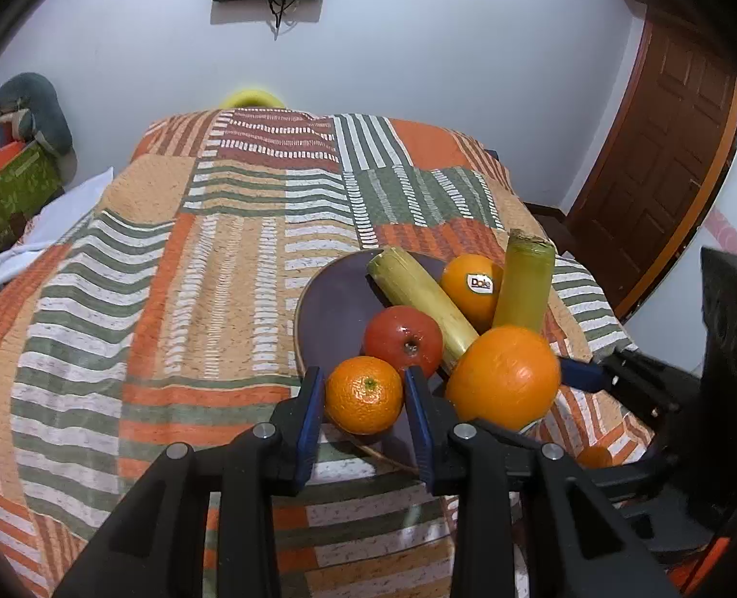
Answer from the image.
Q: Looking at this photo, is the striped patchwork quilt at (211, 258) or pixel (529, 389) farther from where the picture was taken?
A: the striped patchwork quilt at (211, 258)
Q: Looking at this photo, is pixel (532, 74) or pixel (439, 440) farther from where the picture was taken?
A: pixel (532, 74)
Q: Looking at this photo, is pixel (410, 237) or pixel (530, 78) farther from where the picture was taken?
A: pixel (530, 78)
Q: Looking at this photo, is pixel (258, 215) or pixel (307, 515) farther from where the picture was taken?
A: pixel (258, 215)
Q: Kindly provide the distance between the striped patchwork quilt at (211, 258) and pixel (439, 440). [mm]
A: 234 mm
Q: dist pixel (258, 215) to pixel (532, 74), in mm?
A: 1611 mm
